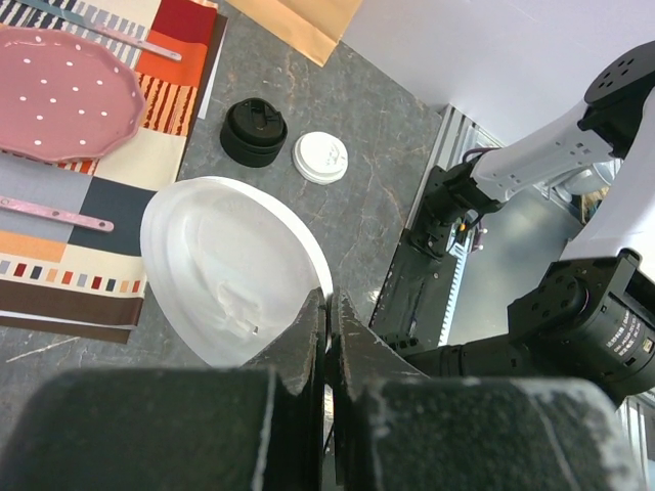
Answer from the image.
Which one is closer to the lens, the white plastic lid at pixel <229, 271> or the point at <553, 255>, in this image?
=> the white plastic lid at pixel <229, 271>
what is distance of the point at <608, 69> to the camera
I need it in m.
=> approximately 0.386 metres
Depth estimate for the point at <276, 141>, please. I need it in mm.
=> approximately 568 millimetres
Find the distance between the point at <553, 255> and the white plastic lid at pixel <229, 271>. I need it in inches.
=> approximately 32.9 inches
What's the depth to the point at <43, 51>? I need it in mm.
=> approximately 502 millimetres
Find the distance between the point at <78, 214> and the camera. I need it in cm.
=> approximately 44.9 centimetres
